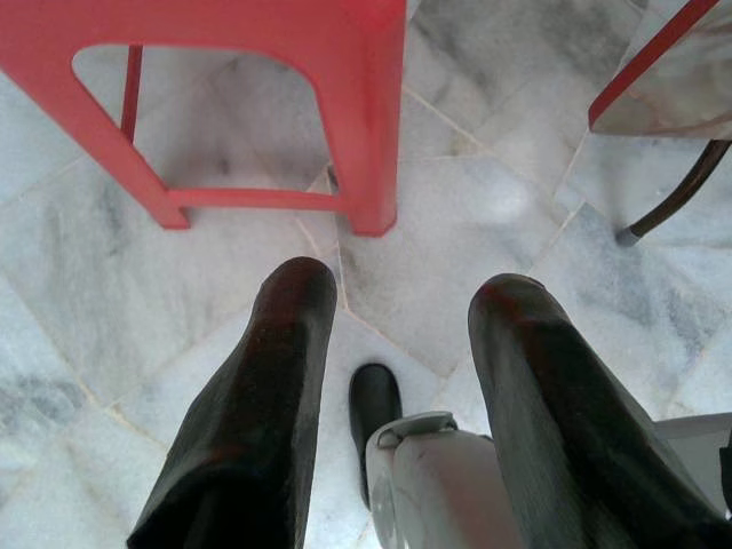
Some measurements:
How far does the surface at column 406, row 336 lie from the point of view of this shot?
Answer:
I'd say 25.5 inches.
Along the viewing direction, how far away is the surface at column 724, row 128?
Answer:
Around 16.2 inches.
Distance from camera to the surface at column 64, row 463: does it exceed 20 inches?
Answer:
Yes
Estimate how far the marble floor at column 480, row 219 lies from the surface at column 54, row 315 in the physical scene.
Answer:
Close to 24.2 inches.
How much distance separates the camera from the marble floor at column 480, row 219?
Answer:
26.5 inches or so.
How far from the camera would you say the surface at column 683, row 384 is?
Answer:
Close to 26.0 inches.
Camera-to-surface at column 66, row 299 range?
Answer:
Roughly 25.2 inches.
